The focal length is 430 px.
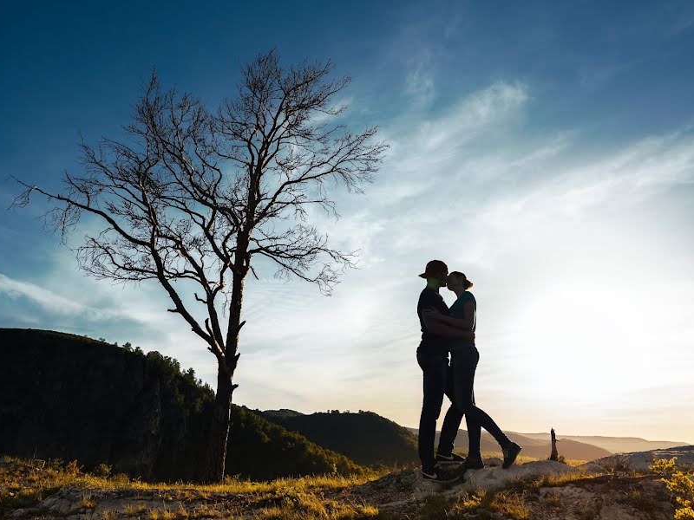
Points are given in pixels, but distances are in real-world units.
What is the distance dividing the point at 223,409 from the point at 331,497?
465 centimetres

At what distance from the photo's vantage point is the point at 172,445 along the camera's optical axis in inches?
2302

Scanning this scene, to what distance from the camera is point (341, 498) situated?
6.07 metres

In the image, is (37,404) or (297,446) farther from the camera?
(297,446)

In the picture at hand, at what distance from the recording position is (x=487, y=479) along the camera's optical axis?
5444 millimetres

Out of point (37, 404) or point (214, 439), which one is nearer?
point (214, 439)

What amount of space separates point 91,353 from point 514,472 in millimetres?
67872

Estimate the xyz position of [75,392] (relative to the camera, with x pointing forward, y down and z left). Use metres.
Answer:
(56.15, 17.30, 35.54)

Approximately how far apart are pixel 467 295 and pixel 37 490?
704 cm

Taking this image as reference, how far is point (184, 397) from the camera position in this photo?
6380 cm

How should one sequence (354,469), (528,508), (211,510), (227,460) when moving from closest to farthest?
1. (528,508)
2. (211,510)
3. (354,469)
4. (227,460)

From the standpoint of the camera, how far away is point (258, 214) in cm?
1136

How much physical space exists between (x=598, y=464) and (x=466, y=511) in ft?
8.03

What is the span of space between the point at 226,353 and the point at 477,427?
634cm

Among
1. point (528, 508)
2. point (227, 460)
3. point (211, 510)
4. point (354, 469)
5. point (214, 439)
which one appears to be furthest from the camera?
point (227, 460)

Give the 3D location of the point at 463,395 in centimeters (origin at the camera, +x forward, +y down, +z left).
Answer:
(567, 176, -151)

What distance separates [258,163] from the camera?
11.7m

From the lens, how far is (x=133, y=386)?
2379 inches

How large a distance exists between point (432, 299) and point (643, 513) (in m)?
3.01

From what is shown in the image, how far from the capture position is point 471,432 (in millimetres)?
5919

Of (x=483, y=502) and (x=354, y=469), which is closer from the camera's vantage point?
(x=483, y=502)

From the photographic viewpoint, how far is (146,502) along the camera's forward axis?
586cm

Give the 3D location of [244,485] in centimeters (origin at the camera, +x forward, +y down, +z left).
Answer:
(777, 406, 184)
